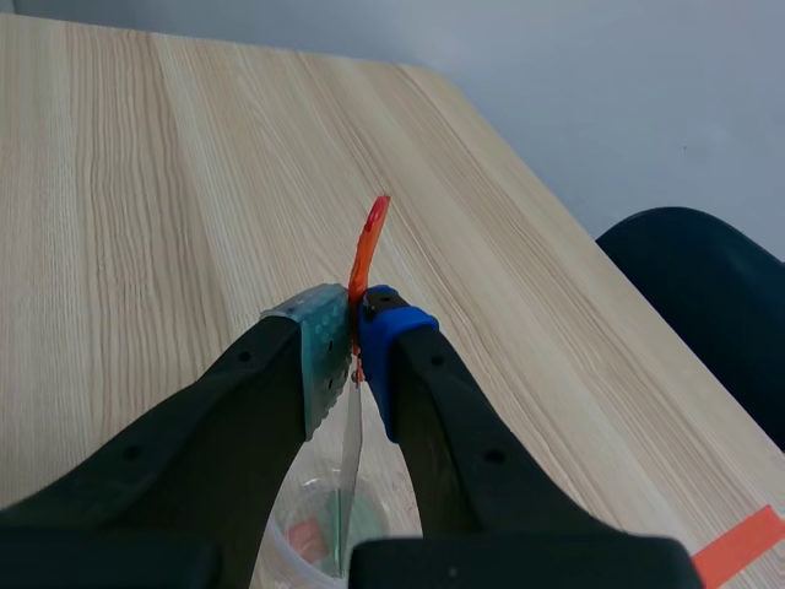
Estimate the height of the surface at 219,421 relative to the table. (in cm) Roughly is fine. approximately 19 cm
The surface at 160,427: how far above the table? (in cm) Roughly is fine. approximately 19 cm
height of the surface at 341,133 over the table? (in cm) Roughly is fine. approximately 0 cm
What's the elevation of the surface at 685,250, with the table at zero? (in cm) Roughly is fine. approximately 4 cm
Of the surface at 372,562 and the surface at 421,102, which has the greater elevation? the surface at 372,562
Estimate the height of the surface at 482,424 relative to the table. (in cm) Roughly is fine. approximately 21 cm
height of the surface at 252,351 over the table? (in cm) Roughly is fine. approximately 19 cm
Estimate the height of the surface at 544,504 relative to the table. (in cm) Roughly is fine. approximately 21 cm
